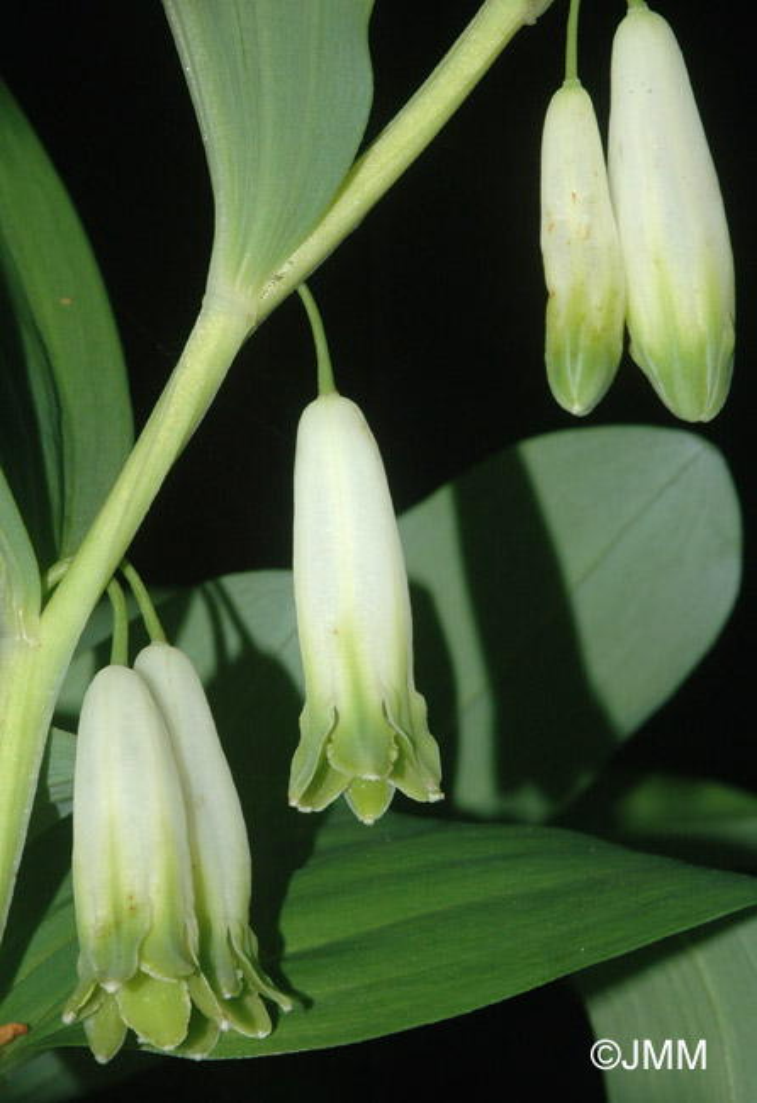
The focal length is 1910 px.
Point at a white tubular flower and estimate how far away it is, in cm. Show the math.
Location: (352, 627)
Edge pixels: (331, 392), (372, 820)
Size in the image = sqrt((372 - 331)^2 + (820 - 392)^2) = 430 px
True size: about 2.8 cm
Distance = focal length * true size / size in the image = 1910 * 2.8 / 430 = 12.4 cm
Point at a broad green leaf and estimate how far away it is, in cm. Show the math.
Location: (525, 606)
Edge pixels: (67, 723), (739, 540)
Size in the image = sqrt((739 - 67)^2 + (723 - 540)^2) = 696 px
True size: about 6.5 cm
Distance = focal length * true size / size in the image = 1910 * 6.5 / 696 = 17.8 cm
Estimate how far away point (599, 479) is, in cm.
17.3
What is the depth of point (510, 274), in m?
0.226
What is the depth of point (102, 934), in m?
0.114
